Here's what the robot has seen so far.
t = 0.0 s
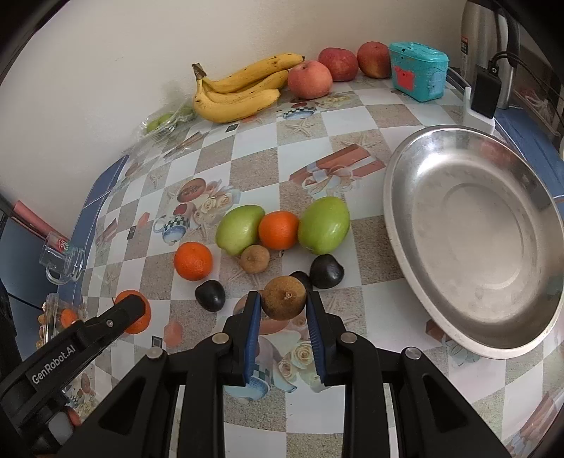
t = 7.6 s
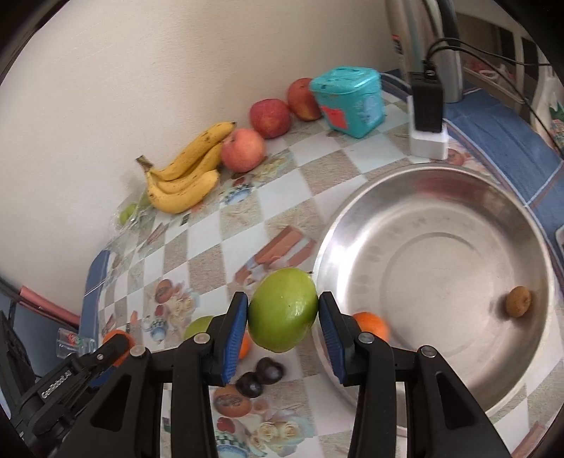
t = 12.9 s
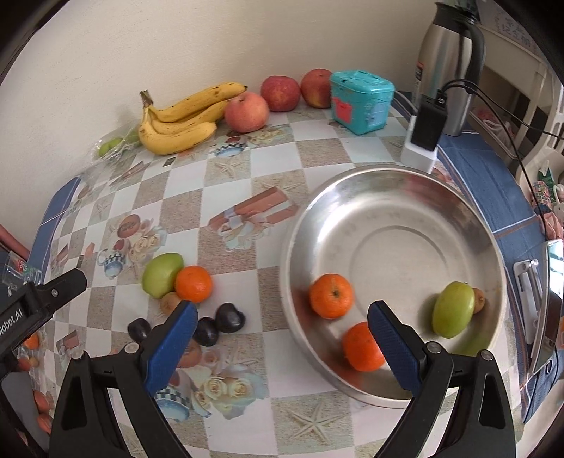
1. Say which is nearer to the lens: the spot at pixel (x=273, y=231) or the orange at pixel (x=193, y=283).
orange at pixel (x=193, y=283)
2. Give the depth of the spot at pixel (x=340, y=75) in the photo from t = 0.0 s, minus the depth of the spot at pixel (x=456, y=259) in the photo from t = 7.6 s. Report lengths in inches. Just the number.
5.4
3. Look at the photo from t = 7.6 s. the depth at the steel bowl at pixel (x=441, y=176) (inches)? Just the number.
6.4
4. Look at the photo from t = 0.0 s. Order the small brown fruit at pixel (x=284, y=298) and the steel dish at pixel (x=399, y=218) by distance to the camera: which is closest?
small brown fruit
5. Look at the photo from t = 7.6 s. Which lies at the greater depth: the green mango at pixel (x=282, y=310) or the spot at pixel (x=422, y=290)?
spot at pixel (x=422, y=290)
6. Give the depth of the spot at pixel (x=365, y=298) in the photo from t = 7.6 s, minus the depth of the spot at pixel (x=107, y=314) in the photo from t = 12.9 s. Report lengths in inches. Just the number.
-1.1
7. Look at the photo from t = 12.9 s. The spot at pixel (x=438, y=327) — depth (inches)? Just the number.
5.4
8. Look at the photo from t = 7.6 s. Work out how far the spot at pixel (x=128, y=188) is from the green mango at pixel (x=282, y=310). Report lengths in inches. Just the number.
21.6
